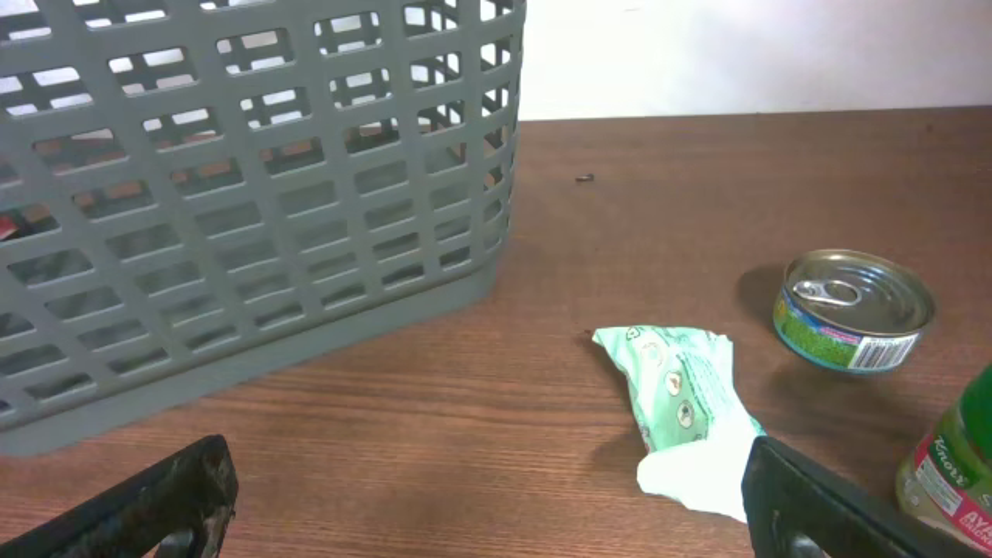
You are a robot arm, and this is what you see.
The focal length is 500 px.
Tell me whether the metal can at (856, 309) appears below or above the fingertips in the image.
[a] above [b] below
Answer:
a
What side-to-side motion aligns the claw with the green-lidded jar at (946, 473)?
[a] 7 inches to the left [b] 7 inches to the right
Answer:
b
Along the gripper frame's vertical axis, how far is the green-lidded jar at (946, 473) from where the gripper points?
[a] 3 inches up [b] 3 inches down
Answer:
b
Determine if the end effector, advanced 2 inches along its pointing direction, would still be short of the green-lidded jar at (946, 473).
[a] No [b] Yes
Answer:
b
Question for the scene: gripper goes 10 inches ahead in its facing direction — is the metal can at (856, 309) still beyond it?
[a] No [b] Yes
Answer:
a
